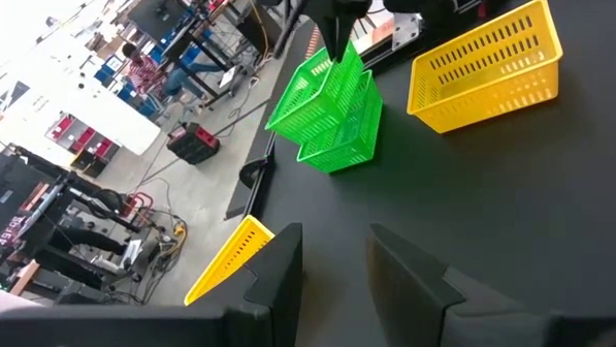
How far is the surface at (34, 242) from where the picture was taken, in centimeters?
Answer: approximately 287.9 cm
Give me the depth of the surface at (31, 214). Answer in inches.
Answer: approximately 115.9 in
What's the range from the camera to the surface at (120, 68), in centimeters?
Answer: approximately 481.7 cm
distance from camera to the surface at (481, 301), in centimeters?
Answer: approximately 5.9 cm
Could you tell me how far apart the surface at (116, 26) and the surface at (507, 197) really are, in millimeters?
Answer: approximately 5622 mm
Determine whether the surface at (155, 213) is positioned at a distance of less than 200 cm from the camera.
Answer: no
